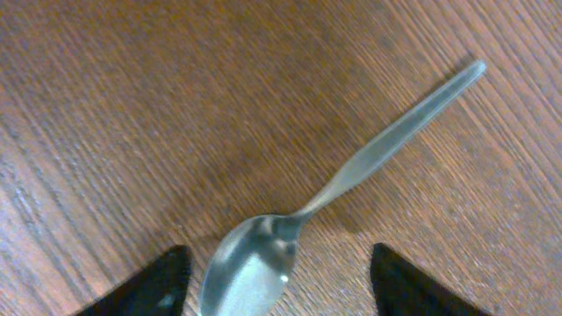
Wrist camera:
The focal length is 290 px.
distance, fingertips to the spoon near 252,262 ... 1.1 centimetres
